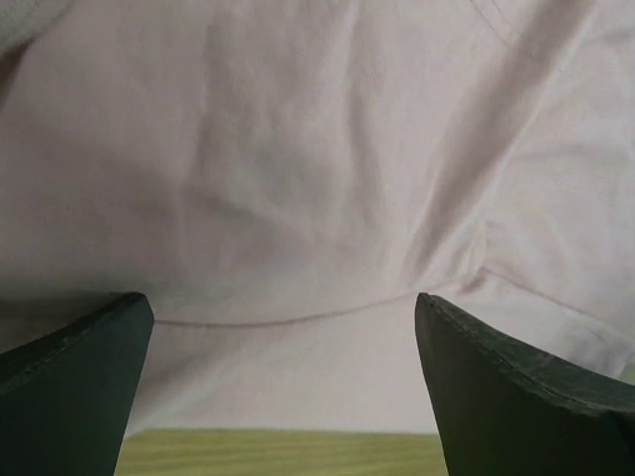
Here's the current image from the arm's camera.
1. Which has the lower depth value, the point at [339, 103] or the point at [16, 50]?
The closer one is the point at [16, 50].
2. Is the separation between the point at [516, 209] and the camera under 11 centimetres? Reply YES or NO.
NO
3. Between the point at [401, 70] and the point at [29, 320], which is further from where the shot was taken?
The point at [401, 70] is further.
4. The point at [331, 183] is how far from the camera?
I'd estimate 18.7 centimetres.
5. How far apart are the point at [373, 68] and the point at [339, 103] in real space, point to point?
The distance is about 1.8 centimetres.
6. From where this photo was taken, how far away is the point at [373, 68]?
Estimated at 17.5 centimetres.
